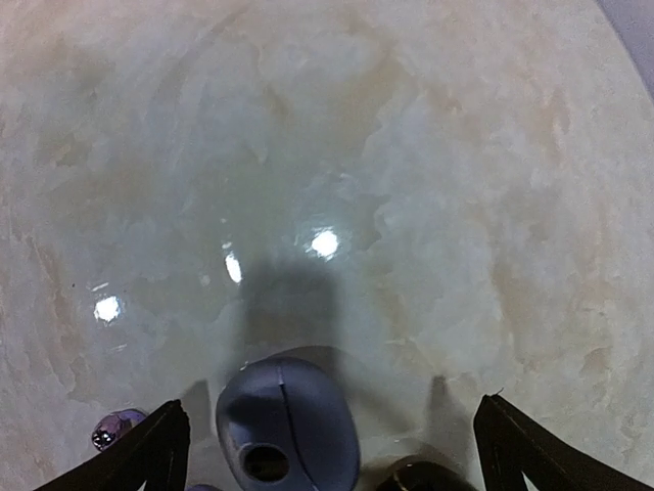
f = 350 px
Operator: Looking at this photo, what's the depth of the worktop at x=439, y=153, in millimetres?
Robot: 140 mm
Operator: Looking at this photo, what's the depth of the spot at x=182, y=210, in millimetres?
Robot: 131 mm
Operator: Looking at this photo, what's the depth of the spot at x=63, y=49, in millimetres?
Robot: 136 mm
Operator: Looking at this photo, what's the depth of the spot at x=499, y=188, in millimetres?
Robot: 140 mm
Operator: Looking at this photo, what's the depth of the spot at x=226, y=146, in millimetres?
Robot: 135 mm
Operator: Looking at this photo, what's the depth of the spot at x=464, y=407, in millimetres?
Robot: 130 mm
